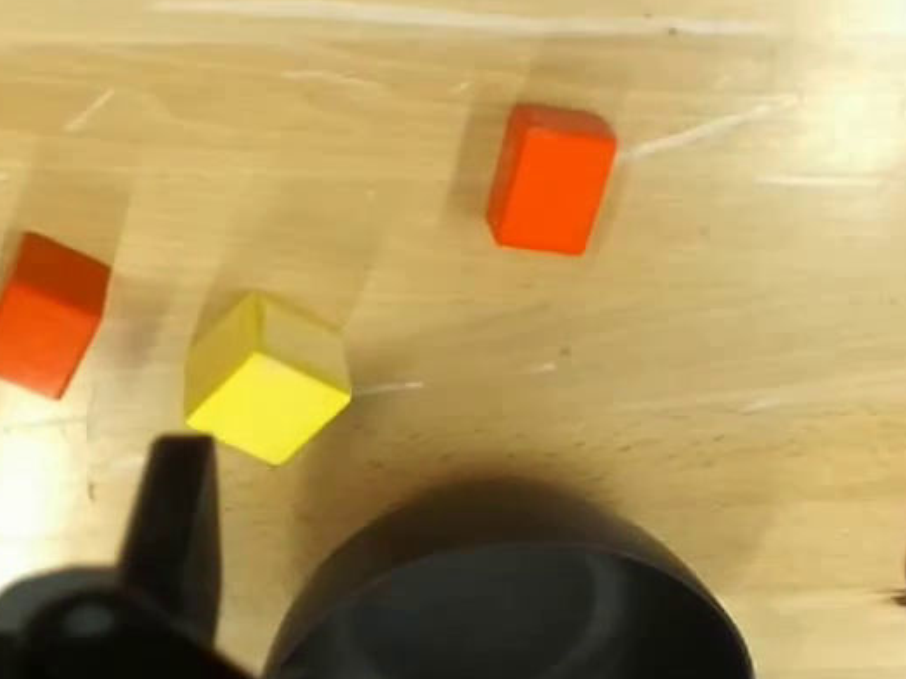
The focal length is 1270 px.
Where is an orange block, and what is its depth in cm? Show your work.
Pixel: (553, 182)
Edge pixels: (537, 251), (566, 108)
Size in the image = sqrt((566 - 537)^2 + (251 - 108)^2) = 146 px
Physical size ≈ 4.1 cm
Depth = focal length * physical size / size in the image = 1270 * 4.1 / 146 = 35.7 cm
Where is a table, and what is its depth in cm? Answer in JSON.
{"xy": [815, 328], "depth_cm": 42.2}
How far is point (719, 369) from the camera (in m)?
0.428
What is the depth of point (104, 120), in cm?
36.5
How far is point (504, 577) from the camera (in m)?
0.468
